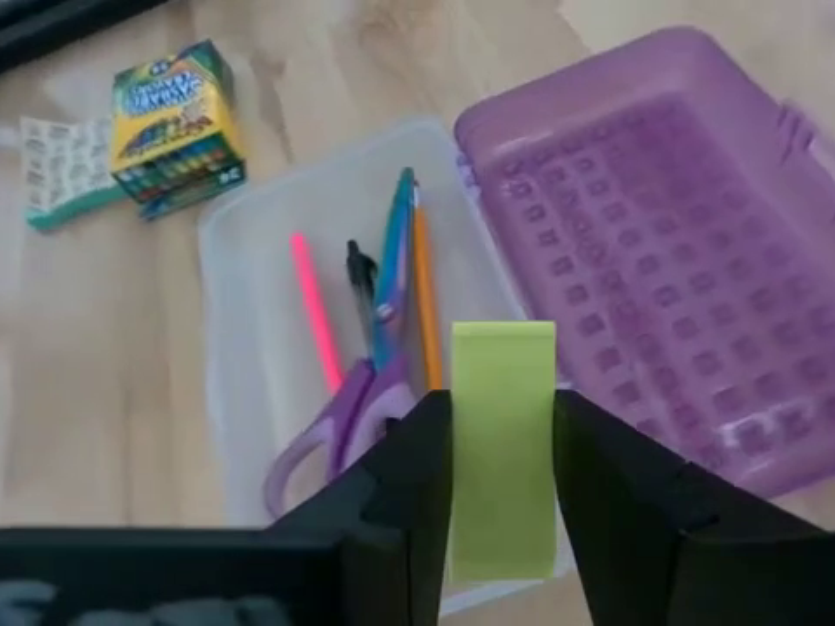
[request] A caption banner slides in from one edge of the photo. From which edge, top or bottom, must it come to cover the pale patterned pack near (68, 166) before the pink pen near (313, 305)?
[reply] Top
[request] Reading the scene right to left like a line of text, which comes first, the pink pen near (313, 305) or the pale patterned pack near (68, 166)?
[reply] The pink pen
